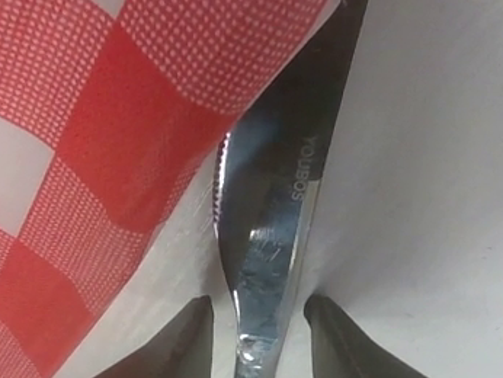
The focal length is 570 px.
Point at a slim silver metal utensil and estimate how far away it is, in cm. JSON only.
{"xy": [271, 156], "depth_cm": 11.5}
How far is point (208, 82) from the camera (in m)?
0.096
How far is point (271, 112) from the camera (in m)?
0.108
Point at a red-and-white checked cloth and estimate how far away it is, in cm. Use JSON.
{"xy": [22, 69], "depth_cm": 10.2}
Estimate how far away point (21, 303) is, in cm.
14.8
